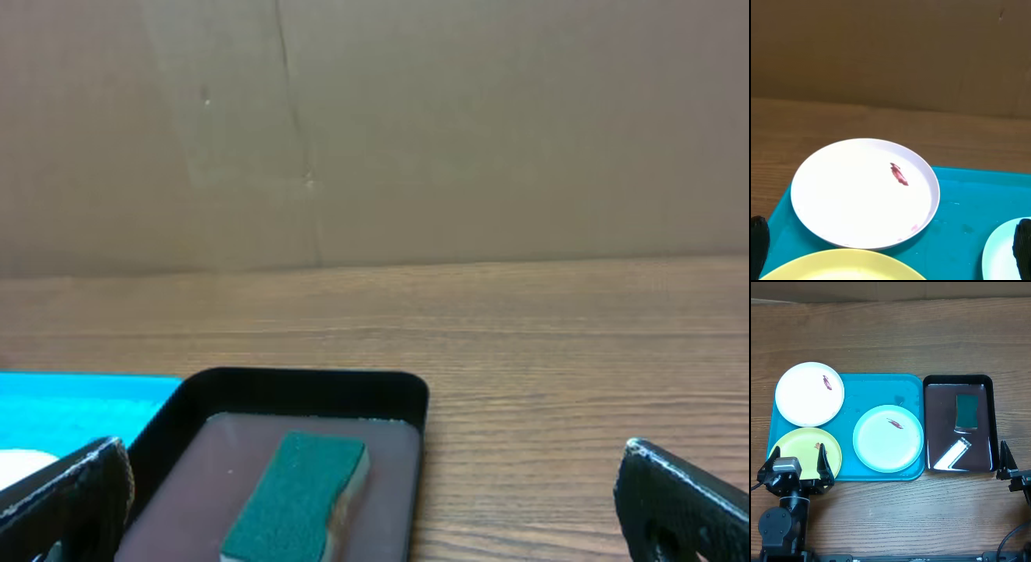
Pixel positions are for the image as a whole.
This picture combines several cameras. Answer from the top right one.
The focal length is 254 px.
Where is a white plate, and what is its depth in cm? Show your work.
Position in the image: (865, 193)
Edges: (791, 194), (939, 194)
Size in the image = 939 - 791 = 148 px
Actual size ≈ 17.8 cm
Depth = focal length · actual size / size in the image = 254 · 17.8 / 148 = 30.5 cm
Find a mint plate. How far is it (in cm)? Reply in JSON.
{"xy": [1000, 253], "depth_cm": 27.3}
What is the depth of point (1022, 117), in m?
0.622
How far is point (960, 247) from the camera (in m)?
0.280
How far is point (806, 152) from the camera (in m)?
0.426
